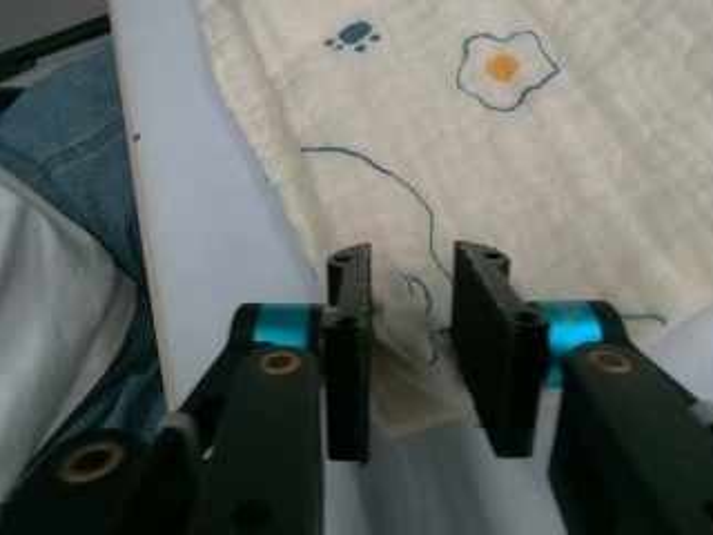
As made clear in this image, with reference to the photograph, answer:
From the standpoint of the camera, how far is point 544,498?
0.091 m

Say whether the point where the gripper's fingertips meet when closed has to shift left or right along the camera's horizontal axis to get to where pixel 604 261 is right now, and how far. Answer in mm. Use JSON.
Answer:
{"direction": "right", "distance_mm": 46}

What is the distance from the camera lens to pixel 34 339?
0.209 meters

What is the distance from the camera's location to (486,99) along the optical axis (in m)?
0.135

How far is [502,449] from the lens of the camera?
7.4 centimetres

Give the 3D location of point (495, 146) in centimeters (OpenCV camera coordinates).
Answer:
(3.7, -3.2, 12.7)

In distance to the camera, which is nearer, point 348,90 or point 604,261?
point 604,261

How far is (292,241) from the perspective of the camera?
128 millimetres

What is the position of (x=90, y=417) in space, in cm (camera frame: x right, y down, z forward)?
(-12.1, 6.9, 22.1)

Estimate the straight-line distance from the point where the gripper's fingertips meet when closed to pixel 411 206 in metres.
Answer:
0.026

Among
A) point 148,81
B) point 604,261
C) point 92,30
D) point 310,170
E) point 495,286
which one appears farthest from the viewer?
point 92,30

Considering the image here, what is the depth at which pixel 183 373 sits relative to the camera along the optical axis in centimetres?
11.2

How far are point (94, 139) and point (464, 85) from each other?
23.1 cm

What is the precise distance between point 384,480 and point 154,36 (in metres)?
0.174

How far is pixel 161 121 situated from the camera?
6.29 inches

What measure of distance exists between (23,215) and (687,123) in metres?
0.264

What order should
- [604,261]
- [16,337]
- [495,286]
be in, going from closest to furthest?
[495,286] → [604,261] → [16,337]

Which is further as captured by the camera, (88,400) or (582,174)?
(88,400)

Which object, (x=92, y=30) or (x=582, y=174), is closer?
(x=582, y=174)

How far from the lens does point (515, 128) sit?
0.128 metres

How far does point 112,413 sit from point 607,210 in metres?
0.221

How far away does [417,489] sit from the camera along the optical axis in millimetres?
96

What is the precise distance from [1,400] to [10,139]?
0.550ft

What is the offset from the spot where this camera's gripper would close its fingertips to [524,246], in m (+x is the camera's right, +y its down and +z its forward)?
(0.029, -0.011, 0.001)

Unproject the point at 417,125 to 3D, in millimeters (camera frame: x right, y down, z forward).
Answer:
(17, -40, 136)

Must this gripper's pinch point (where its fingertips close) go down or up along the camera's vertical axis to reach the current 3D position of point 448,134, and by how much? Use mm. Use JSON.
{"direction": "up", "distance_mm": 43}

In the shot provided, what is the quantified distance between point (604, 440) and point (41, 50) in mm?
1532
